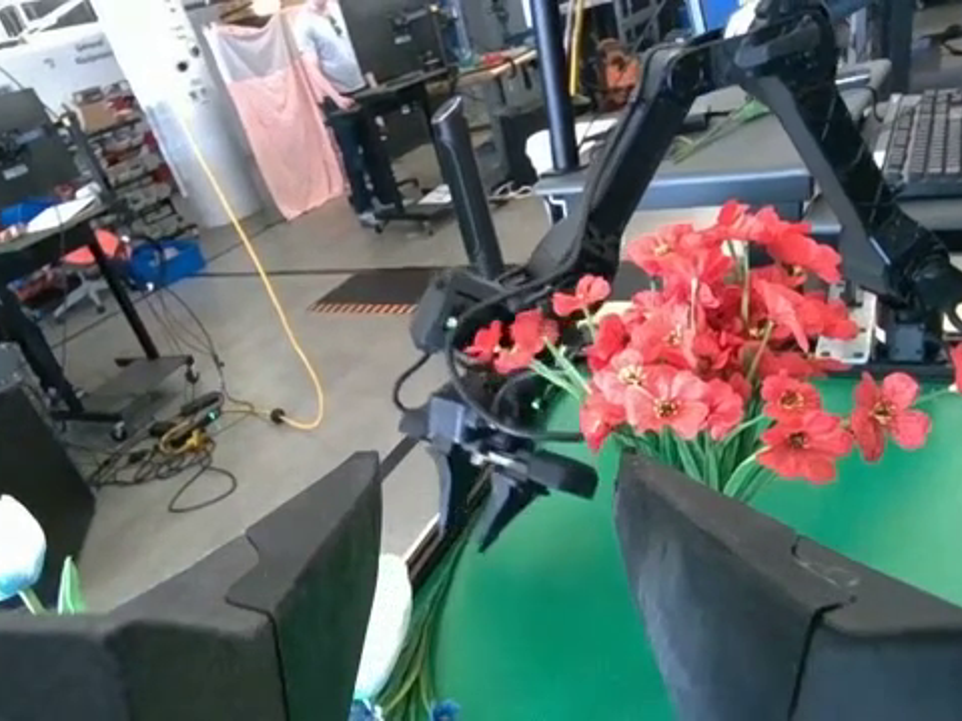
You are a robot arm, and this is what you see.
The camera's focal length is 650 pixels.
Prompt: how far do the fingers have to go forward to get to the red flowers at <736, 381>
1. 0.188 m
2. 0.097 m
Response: 1

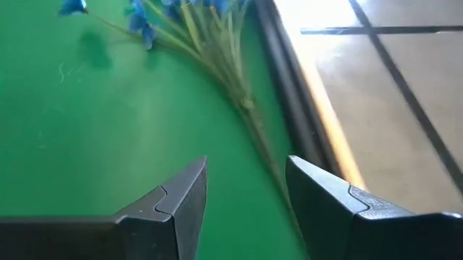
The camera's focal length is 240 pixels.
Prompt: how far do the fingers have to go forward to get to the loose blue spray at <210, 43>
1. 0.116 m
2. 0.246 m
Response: 1

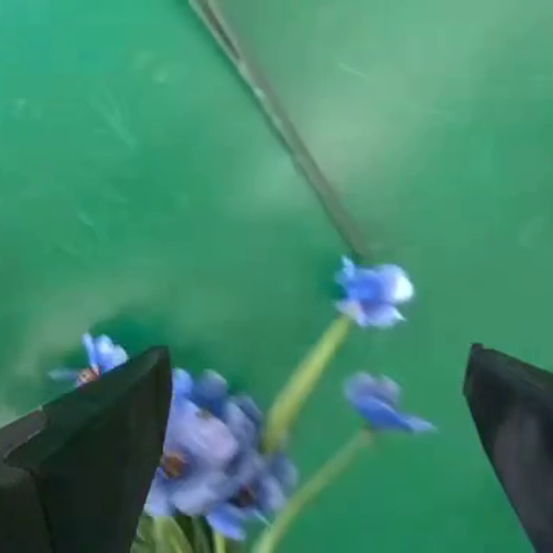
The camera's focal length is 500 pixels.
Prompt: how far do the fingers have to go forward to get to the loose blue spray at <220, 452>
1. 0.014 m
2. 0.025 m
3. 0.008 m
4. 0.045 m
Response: 2

